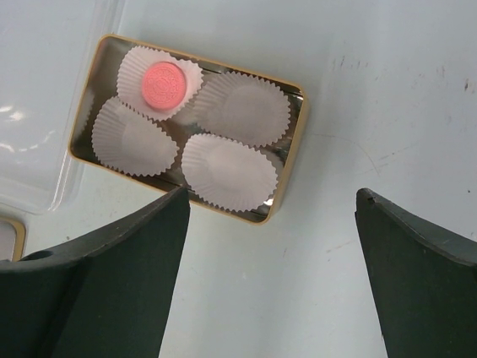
In pixel coordinates where y counts downward from the top row, which of the paper cup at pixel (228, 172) or the pink cookie has the smaller y value?
Answer: The pink cookie
Suppose you tipped the photo onto its side so its top edge faced right. Which of the paper cup or the pink cookie would sit nearer the left edge?
Answer: The paper cup
Could the gripper sweep through the whole right half of the photo and hit the pink cookie?
Answer: No
